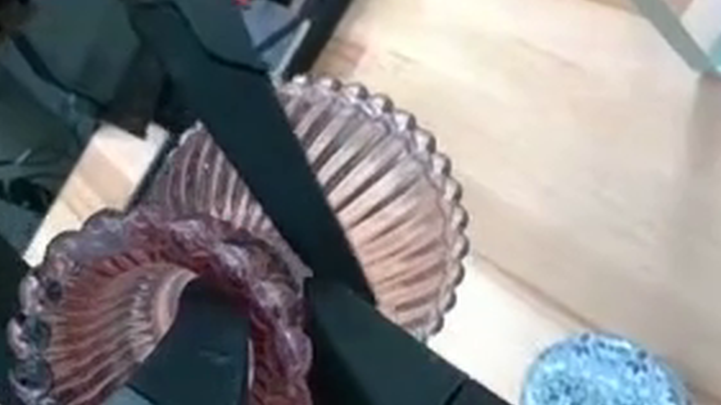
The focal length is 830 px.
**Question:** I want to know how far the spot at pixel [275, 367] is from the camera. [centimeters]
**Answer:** 9.4 centimeters from the camera.

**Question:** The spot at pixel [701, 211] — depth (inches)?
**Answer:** Roughly 15.7 inches from the viewpoint.

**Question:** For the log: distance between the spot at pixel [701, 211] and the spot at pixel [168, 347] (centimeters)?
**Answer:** About 35.7 centimeters.

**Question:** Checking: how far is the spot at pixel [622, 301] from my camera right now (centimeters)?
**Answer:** The spot at pixel [622, 301] sits about 40.5 centimeters away.

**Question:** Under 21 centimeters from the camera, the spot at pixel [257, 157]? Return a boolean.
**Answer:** true

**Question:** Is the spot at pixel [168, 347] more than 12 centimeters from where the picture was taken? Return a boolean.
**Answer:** false

